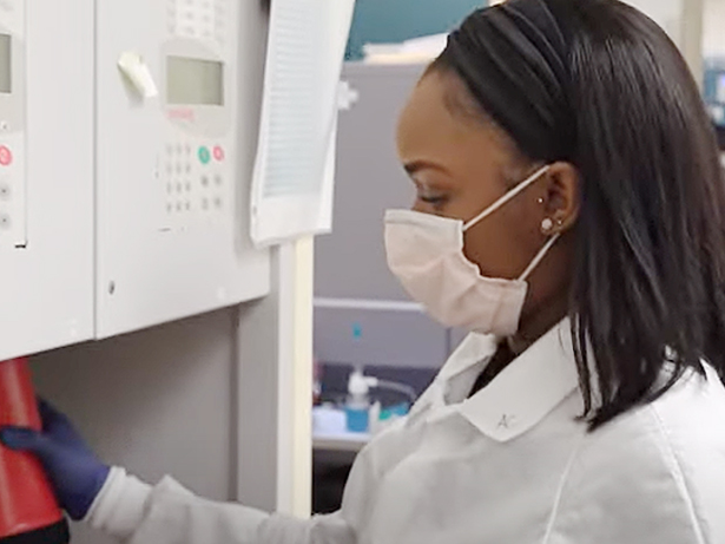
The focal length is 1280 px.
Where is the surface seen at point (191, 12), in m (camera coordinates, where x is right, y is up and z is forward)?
(-0.15, 0.23, 1.13)

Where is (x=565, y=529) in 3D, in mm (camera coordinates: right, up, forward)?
(164, -208, 1038)

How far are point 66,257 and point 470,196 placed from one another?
38cm

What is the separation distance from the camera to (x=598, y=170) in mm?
1076

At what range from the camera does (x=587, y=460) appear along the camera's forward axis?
104cm

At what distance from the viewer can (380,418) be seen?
2.59m

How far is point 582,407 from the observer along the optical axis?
1093mm

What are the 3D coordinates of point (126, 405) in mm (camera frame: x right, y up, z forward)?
(-263, -149, 1425)

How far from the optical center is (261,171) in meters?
1.25

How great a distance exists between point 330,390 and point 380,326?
21cm

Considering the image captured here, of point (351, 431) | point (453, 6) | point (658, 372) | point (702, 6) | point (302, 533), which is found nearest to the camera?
point (658, 372)

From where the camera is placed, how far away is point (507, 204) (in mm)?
1134

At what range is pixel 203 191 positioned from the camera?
1162 mm

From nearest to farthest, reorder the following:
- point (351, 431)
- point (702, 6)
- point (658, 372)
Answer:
point (658, 372) < point (351, 431) < point (702, 6)

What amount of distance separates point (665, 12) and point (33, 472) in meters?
3.06

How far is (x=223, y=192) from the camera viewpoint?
121cm

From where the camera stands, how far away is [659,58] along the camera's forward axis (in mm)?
1128

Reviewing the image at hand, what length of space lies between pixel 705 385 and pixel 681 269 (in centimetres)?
10

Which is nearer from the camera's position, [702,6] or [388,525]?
[388,525]

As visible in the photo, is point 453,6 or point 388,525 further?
point 453,6

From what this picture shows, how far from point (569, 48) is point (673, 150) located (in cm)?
13

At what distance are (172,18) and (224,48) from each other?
117mm

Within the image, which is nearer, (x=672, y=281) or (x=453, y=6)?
(x=672, y=281)
